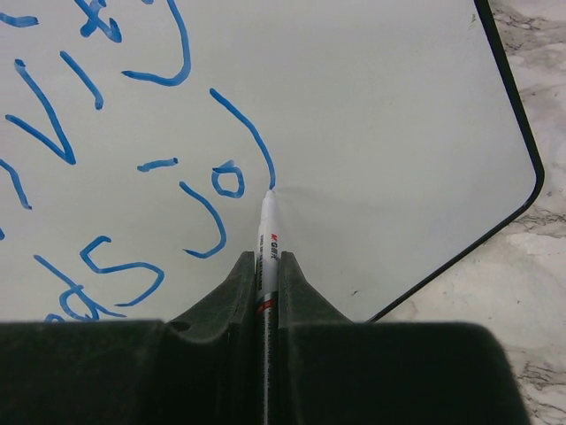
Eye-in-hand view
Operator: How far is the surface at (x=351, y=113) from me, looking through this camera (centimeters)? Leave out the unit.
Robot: 18.9
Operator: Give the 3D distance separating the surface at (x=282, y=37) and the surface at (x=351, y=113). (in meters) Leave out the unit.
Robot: 0.054
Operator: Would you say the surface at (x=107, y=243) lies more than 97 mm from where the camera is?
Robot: yes
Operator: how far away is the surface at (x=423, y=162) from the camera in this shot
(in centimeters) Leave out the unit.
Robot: 22.1
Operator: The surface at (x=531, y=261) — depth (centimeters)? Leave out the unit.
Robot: 26.6
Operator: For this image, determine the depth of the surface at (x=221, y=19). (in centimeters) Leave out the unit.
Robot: 15.2
